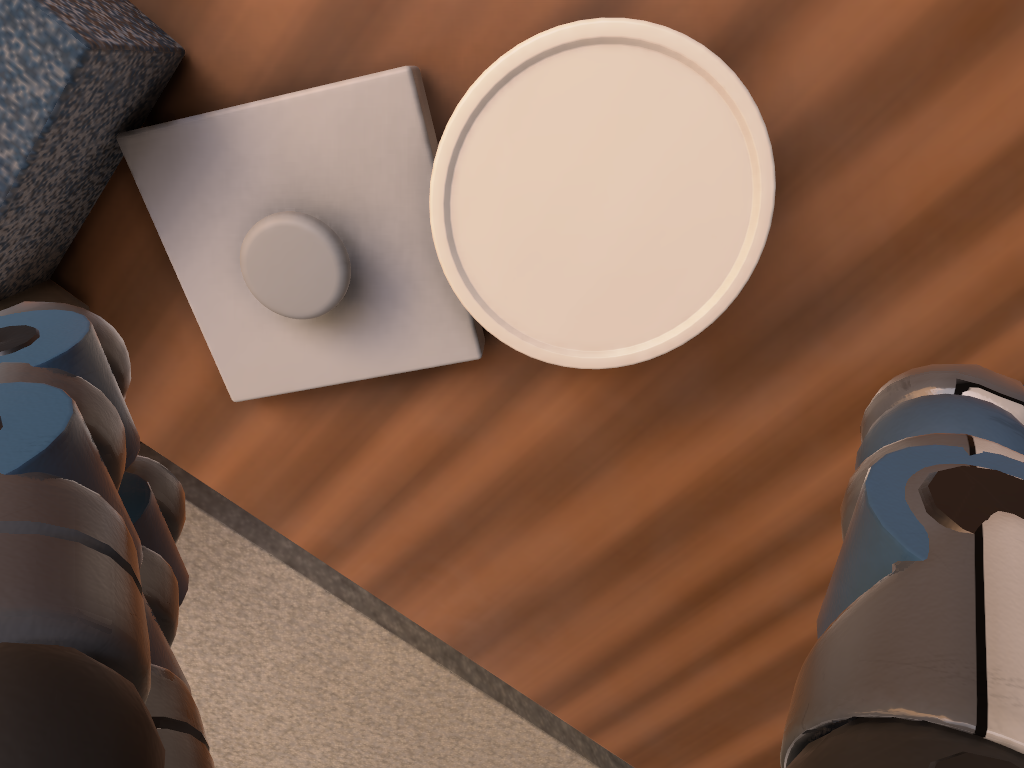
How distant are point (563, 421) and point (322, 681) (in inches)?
14.32

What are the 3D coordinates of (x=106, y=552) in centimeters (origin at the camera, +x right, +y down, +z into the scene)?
(-3.9, 1.6, 6.3)

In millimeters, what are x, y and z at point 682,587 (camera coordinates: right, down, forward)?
(92, 110, 351)

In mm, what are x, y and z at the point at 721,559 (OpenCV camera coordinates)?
(110, 92, 341)

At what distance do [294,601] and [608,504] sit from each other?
28.9 cm

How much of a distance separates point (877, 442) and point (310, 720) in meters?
0.58

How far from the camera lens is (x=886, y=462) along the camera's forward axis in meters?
0.08

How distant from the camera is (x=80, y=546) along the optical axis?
60 millimetres

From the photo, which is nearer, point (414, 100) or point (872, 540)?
point (872, 540)

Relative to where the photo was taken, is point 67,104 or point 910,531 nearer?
point 910,531

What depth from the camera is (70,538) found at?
0.06 meters

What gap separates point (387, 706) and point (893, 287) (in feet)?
1.60

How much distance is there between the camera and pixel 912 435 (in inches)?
3.67

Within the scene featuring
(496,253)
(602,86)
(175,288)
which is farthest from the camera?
(175,288)

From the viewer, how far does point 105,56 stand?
0.20 meters

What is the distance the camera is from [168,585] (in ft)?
0.33

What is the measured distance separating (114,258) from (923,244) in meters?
0.34

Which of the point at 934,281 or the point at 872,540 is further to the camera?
the point at 934,281

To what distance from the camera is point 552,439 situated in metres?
0.31

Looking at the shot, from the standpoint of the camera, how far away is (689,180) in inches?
8.35

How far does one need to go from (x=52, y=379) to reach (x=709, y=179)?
190 millimetres

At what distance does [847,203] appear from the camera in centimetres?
26.0

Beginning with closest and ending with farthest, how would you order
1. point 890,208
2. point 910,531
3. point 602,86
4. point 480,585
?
point 910,531
point 602,86
point 890,208
point 480,585
